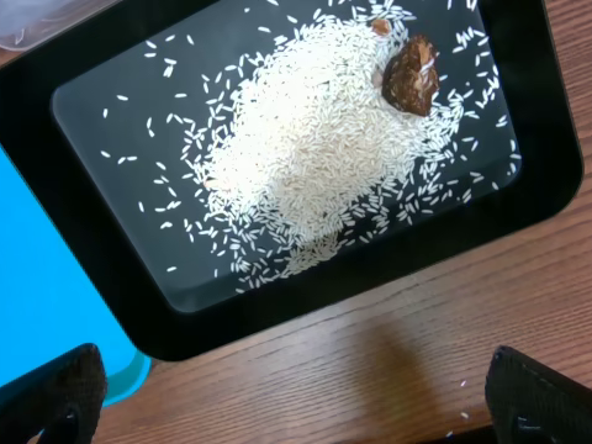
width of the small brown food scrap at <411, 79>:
0.028 m.
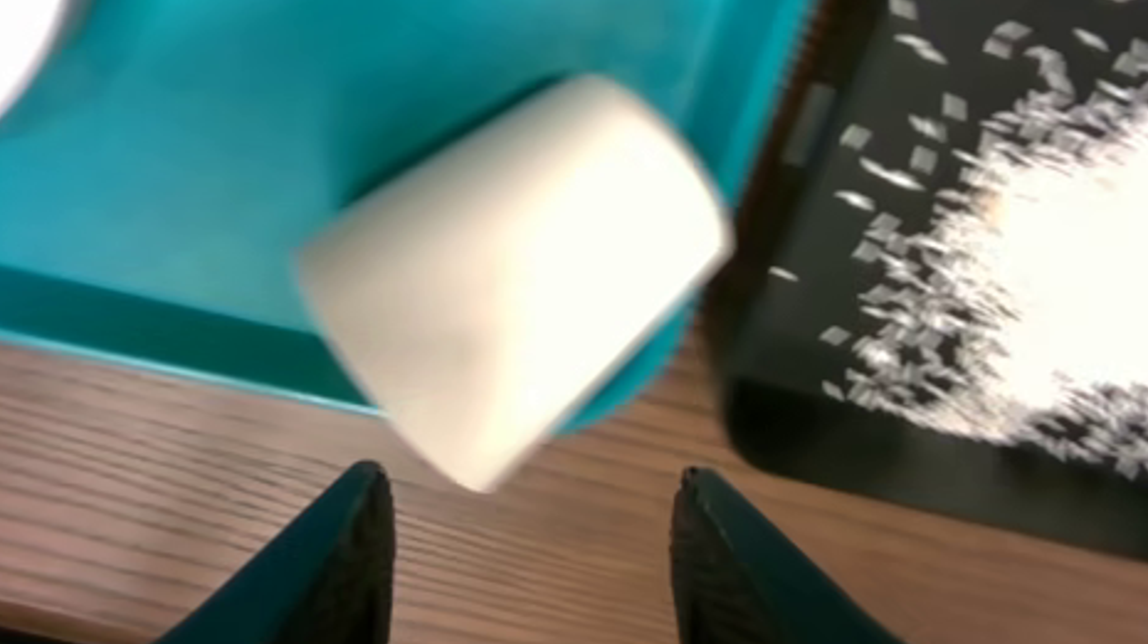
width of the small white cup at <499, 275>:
0.087 m.
